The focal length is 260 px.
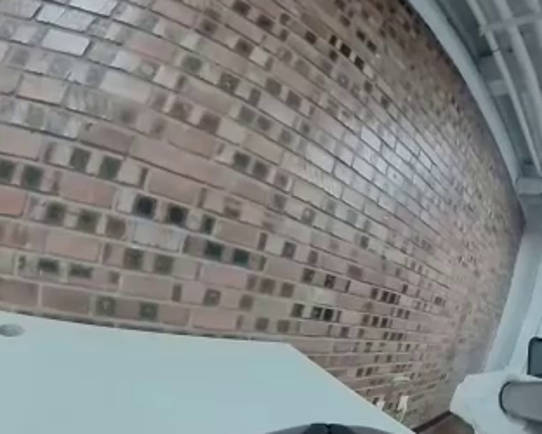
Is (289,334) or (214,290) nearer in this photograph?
(214,290)

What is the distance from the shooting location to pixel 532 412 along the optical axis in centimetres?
8.0

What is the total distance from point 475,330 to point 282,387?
215.2cm

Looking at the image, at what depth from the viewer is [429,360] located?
4.092ft

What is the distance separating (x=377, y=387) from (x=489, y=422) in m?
1.198

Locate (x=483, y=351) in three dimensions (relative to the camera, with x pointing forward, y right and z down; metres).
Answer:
(1.859, 2.167, 1.264)

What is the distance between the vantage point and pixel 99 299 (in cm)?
54.8

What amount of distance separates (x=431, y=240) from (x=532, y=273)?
235.1cm

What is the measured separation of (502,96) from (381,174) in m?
1.790

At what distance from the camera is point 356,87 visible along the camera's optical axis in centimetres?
91.3

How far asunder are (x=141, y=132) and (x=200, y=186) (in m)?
0.185

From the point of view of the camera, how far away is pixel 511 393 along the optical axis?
0.332ft

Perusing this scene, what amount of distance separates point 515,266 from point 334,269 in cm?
294.4

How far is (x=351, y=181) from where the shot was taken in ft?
2.949

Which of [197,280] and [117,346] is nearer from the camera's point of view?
[117,346]

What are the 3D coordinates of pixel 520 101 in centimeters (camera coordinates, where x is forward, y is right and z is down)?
(132.5, 159.8, -93.1)

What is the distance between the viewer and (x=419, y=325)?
115.5 cm

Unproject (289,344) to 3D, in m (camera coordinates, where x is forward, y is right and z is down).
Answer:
(0.776, 0.050, 0.410)

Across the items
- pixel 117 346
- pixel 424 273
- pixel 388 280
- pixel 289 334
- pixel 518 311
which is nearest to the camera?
pixel 117 346

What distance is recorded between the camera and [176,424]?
27.5 centimetres

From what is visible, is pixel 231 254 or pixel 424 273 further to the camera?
pixel 424 273

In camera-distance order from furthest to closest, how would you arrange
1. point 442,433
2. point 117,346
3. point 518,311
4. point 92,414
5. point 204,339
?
point 518,311 → point 442,433 → point 204,339 → point 117,346 → point 92,414

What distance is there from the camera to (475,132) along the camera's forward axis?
1.432 meters
